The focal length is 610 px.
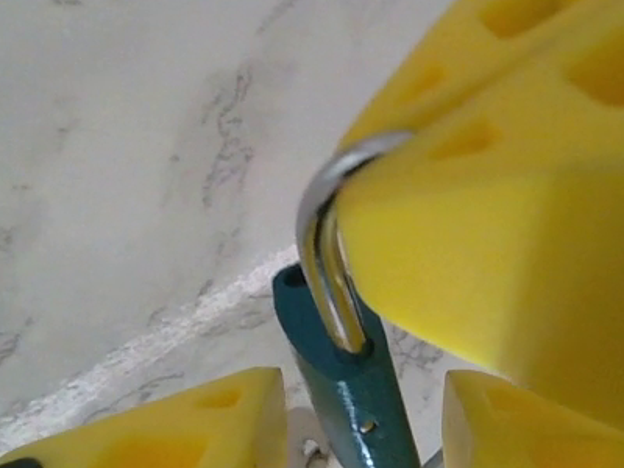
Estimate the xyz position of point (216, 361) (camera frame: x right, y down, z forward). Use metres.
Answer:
(-0.030, 0.040, 0.198)

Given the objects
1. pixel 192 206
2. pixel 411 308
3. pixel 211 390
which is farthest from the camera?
pixel 192 206

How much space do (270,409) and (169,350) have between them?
0.107m

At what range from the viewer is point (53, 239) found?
168 mm

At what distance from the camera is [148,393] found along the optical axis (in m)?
0.189

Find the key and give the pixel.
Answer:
[306, 445]

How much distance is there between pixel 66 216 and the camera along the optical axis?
0.168 m

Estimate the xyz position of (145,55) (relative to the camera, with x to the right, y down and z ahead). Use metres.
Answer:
(-0.045, -0.049, 0.169)

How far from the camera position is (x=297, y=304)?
88 mm

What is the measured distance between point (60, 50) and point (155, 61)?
0.079 ft

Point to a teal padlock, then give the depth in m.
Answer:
[350, 401], 0.084 m

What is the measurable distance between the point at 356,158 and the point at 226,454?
0.036 m

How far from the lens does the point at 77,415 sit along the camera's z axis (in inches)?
7.09

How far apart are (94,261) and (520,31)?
5.51 inches

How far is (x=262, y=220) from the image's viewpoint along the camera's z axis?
197 millimetres

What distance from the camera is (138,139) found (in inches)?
6.81

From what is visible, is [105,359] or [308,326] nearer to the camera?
[308,326]

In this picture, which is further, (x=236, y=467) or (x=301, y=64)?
(x=301, y=64)

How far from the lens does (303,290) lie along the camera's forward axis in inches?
3.48
